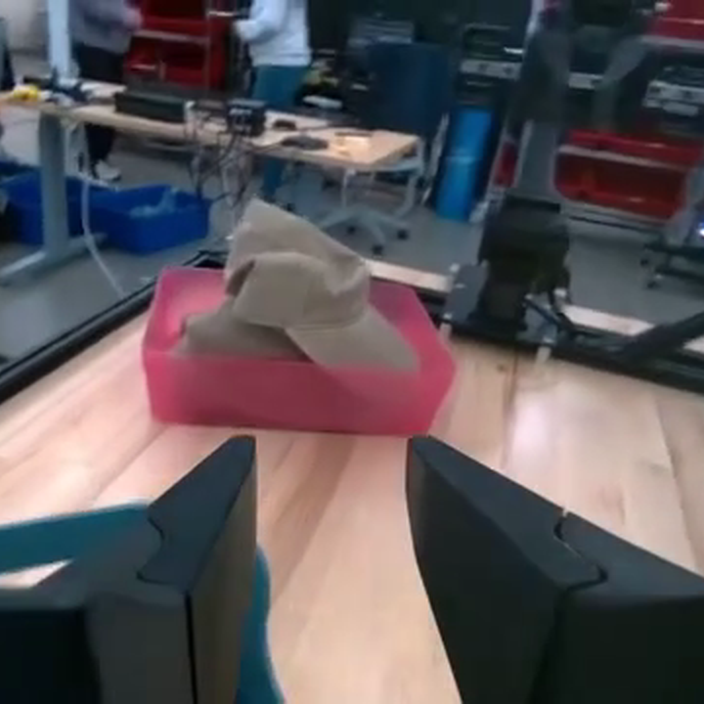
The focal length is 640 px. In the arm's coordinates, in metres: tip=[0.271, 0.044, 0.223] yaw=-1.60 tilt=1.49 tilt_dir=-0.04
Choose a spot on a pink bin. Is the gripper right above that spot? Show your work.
Pink bin: at (278, 394)
Spot straight below the gripper: below the picture
Offset right in the picture ≈ 0.012 m
Offset up in the picture ≈ 0.361 m
Picture right, in the arm's axes = (cos(yaw), sin(yaw)) = (cos(-1.60), sin(-1.60)) = (-0.029, -1.000)
Picture up, in the arm's axes = (-sin(yaw), cos(yaw)) = (1.000, -0.029)
Move = offset right * picture right + offset up * picture up = 0.012 * (-0.029, -1.000) + 0.361 * (1.000, -0.029) = (0.361, -0.022) m
New position = tip + move = (0.271, 0.044) + (0.361, -0.022) = (0.632, 0.022) m
Distance to move = sqrt(0.361^2 + (-0.022)^2) = 0.362 m
Lined up (within 0.02 m)? 0.362 >= 0.02, so no
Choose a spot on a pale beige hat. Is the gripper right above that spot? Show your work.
Pale beige hat: at (296, 311)
Spot straight below the gripper: below the picture
Offset right in the picture ≈ 0.016 m
Offset up in the picture ≈ 0.363 m
Picture right, in the arm's axes = (cos(yaw), sin(yaw)) = (cos(-1.60), sin(-1.60)) = (-0.029, -1.000)
Picture up, in the arm's axes = (-sin(yaw), cos(yaw)) = (1.000, -0.029)
Move = offset right * picture right + offset up * picture up = 0.016 * (-0.029, -1.000) + 0.363 * (1.000, -0.029) = (0.363, -0.027) m
New position = tip + move = (0.271, 0.044) + (0.363, -0.027) = (0.634, 0.017) m
Distance to move = sqrt(0.363^2 + (-0.027)^2) = 0.364 m
Lined up (within 0.02 m)? 0.364 >= 0.02, so no
